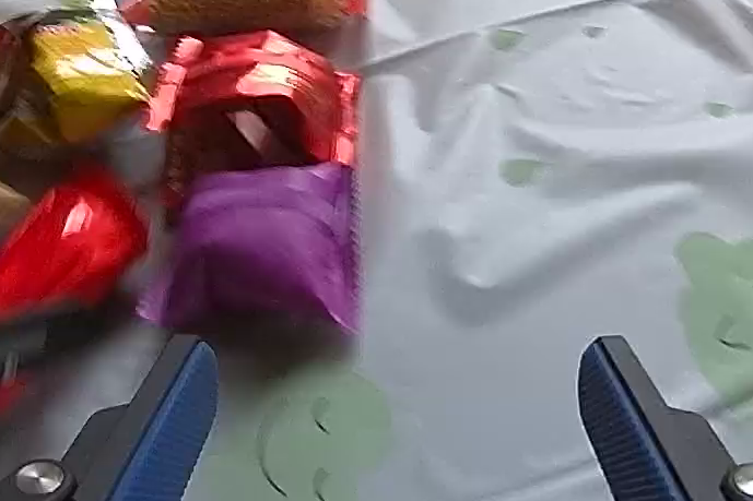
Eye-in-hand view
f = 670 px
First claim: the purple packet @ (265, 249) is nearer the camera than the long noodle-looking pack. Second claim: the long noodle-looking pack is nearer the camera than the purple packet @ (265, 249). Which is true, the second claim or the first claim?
the first claim
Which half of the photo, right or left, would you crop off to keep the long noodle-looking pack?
right
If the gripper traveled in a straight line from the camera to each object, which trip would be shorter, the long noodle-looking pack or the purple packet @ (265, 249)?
the purple packet
